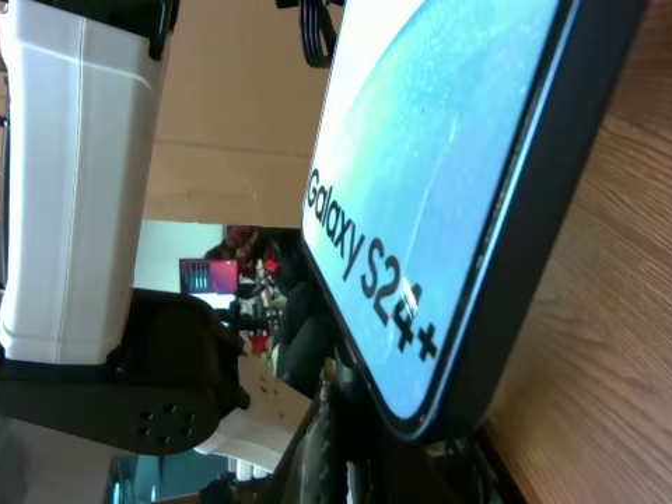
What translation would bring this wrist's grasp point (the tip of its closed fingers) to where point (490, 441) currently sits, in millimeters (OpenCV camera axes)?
(169, 181, 408)

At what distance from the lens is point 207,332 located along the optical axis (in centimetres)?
31.9

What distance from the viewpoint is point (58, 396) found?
0.258 metres

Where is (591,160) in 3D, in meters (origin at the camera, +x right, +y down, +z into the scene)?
(0.215, -0.077, 0.365)

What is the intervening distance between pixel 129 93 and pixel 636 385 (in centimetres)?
37.4

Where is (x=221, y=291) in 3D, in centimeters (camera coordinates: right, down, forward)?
(-90.3, 31.9, 371.9)

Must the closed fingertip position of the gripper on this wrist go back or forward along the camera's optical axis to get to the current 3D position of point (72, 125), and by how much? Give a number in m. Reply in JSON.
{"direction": "forward", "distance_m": 0.112}

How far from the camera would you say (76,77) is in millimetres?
198

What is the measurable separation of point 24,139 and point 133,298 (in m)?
0.129

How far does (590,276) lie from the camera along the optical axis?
0.364 meters

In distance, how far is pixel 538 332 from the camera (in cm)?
42.6

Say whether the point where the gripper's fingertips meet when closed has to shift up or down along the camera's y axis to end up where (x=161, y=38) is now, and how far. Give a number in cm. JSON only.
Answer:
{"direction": "up", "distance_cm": 12.5}

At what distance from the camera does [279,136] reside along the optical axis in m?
0.820

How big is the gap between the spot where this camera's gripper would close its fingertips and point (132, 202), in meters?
0.184

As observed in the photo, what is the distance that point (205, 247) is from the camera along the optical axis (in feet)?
12.747

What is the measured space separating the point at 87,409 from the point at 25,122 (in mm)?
156

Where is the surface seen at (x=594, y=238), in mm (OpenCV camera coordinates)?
(215, -11, 362)

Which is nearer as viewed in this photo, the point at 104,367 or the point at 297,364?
the point at 104,367

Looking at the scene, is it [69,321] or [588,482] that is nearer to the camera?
[69,321]

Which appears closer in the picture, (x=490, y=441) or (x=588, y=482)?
(x=588, y=482)

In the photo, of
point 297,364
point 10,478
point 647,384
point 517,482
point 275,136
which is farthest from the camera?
point 10,478

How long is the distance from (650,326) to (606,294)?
45 millimetres

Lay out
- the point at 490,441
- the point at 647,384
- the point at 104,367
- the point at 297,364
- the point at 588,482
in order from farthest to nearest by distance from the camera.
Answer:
the point at 297,364
the point at 490,441
the point at 588,482
the point at 647,384
the point at 104,367

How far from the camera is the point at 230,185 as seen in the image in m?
0.846

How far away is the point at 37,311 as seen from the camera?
0.243 m

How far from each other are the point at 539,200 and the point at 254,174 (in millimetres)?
831

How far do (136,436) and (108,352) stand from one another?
5.7cm
